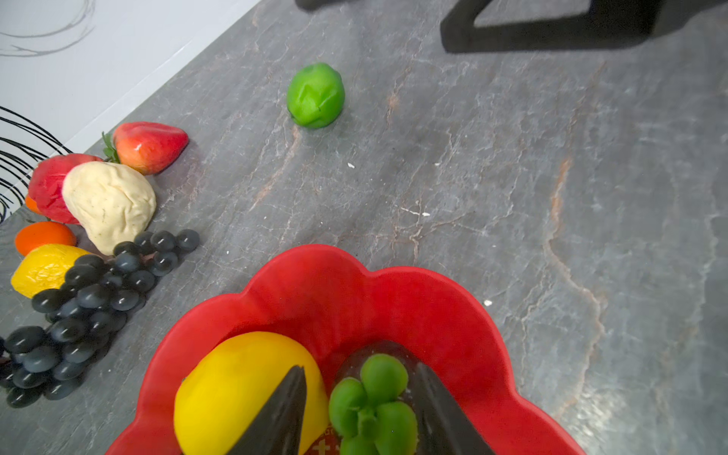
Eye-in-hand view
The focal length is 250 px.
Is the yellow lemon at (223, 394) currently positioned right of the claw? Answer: Nope.
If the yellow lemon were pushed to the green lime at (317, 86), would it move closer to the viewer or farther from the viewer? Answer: farther
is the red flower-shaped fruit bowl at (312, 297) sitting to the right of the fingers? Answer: Nope.
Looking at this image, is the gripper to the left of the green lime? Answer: Nope.
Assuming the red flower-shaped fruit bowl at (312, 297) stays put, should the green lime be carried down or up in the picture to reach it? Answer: down
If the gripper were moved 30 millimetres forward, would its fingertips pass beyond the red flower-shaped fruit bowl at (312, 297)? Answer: Nope.
